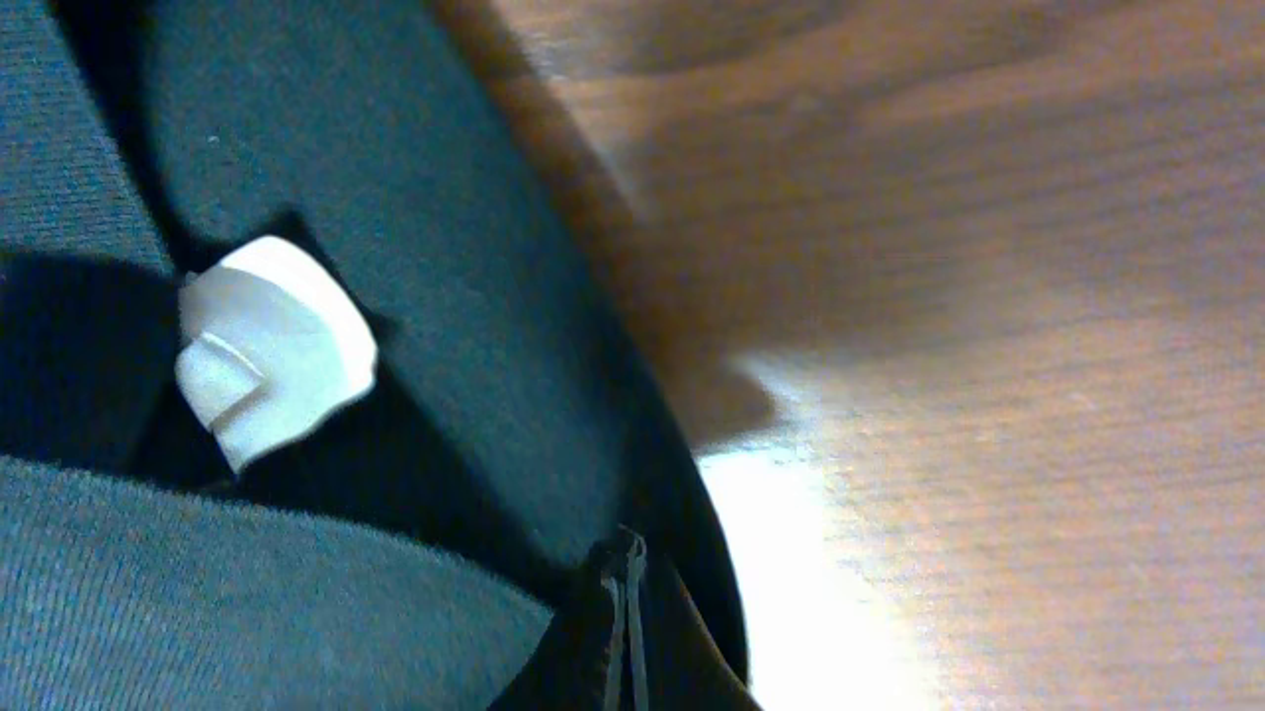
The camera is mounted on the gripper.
Q1. Can I get the width of the white label? Roughly is fine.
A1. 1 in.

